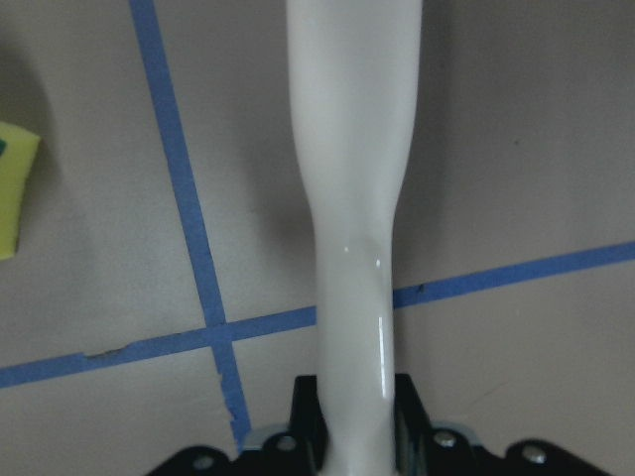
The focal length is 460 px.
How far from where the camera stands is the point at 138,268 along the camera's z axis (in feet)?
0.695

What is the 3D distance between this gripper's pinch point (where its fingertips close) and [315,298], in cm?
7.0

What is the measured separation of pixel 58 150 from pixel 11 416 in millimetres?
131

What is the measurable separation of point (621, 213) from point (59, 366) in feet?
0.931

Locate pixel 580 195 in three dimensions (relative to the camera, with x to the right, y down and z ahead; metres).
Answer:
(0.128, -0.021, 0.224)

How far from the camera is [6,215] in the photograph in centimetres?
19.2

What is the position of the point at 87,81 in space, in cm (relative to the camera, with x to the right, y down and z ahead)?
(-9.7, -6.6, 19.3)

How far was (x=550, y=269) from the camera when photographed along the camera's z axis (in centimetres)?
23.1

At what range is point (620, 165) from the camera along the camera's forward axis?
223 millimetres

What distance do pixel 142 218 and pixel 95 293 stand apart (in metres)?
0.042

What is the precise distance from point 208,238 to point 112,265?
0.149 ft

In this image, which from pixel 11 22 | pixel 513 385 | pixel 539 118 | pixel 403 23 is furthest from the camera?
pixel 513 385

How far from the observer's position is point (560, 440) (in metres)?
0.253

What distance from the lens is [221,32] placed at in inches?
7.65

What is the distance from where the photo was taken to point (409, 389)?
0.478ft

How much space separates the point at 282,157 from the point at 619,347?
20.4 cm

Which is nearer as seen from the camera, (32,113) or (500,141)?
(32,113)

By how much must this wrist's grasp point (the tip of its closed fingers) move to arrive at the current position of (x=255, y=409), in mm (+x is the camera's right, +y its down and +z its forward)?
(-44, 28, 72)

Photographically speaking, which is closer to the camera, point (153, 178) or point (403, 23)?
point (403, 23)

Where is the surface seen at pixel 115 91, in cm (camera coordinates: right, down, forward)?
(-8.6, -6.3, 19.5)

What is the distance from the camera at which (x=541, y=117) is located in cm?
21.5

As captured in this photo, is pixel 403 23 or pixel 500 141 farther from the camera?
pixel 500 141

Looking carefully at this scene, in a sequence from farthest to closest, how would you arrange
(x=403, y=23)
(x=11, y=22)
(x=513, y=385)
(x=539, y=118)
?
(x=513, y=385) → (x=539, y=118) → (x=11, y=22) → (x=403, y=23)

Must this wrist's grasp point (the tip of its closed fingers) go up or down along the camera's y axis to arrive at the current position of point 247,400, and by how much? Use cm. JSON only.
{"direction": "down", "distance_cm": 2.3}

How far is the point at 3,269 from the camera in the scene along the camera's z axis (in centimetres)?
20.6

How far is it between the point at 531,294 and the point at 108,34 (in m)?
0.229

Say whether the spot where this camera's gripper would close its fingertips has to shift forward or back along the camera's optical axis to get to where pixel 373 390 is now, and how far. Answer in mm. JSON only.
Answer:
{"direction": "back", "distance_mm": 25}
